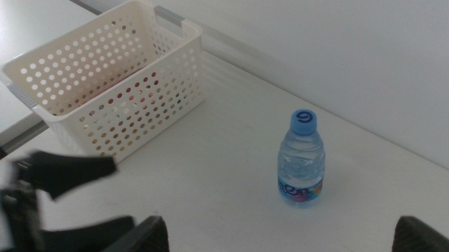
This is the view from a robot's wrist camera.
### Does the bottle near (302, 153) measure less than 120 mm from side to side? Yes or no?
Yes.

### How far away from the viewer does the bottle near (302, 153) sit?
0.455 m.

